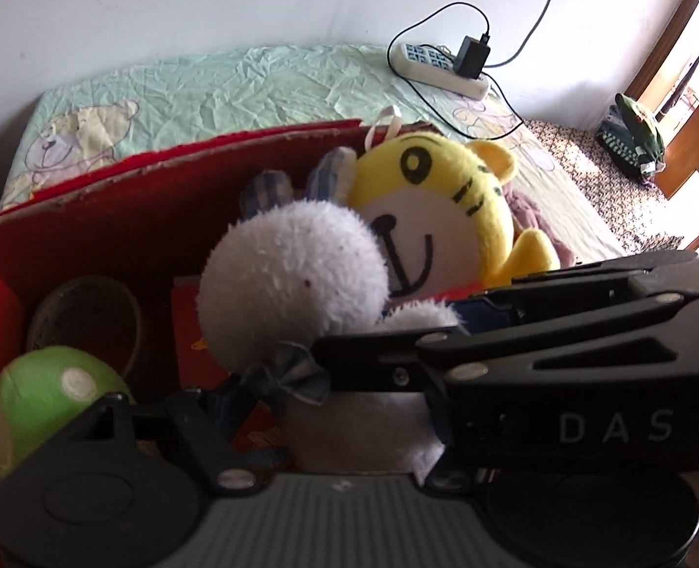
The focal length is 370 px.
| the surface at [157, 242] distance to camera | 18.6 cm. |
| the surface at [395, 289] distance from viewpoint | 16.5 cm. |
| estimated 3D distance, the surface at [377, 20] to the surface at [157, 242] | 57.9 cm. |
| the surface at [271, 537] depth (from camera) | 4.6 cm. |
